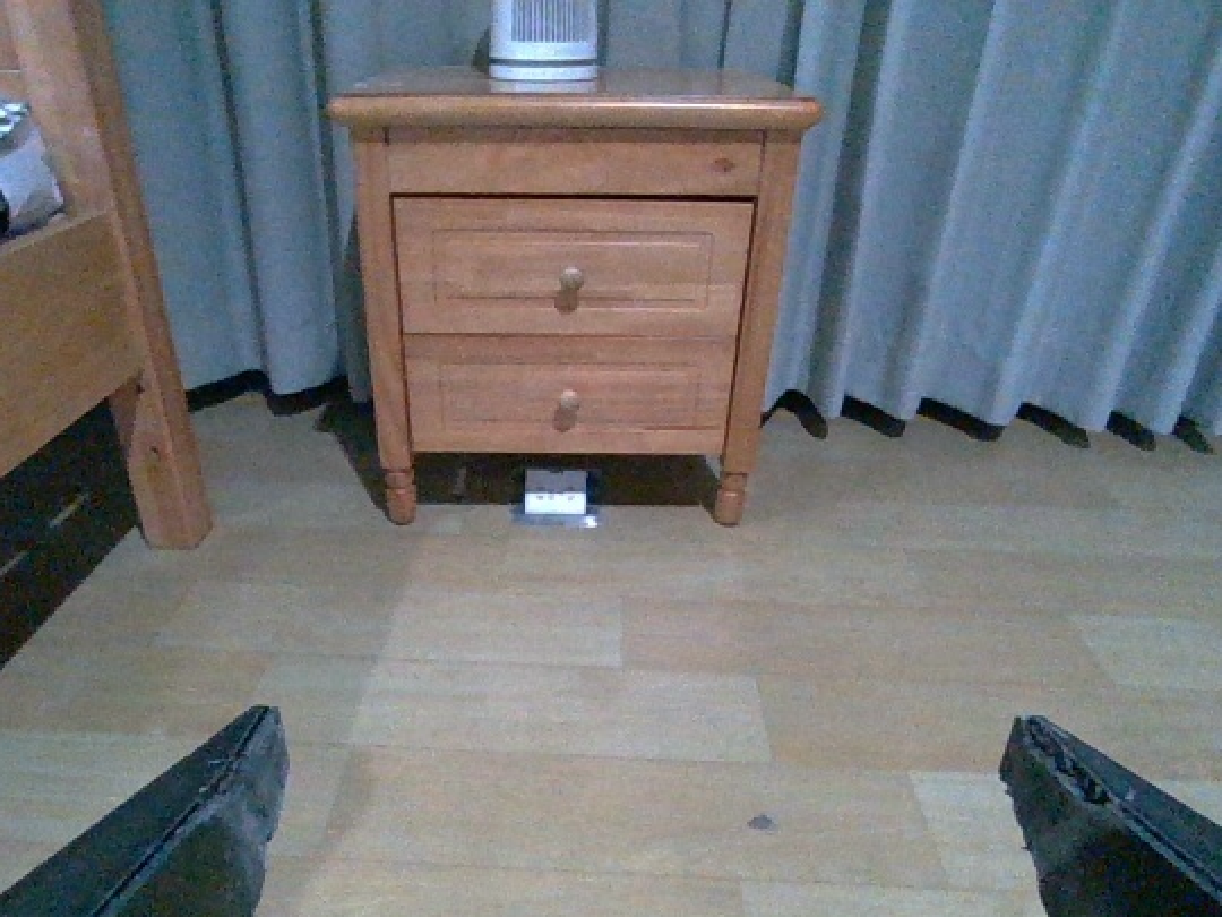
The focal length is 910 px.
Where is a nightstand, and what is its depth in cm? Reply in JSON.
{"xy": [573, 243], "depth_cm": 96.0}
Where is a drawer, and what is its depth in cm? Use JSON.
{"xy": [519, 266], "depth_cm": 97.3}
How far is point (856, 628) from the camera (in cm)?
99.0
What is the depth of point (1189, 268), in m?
1.235
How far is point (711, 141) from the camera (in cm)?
89.5
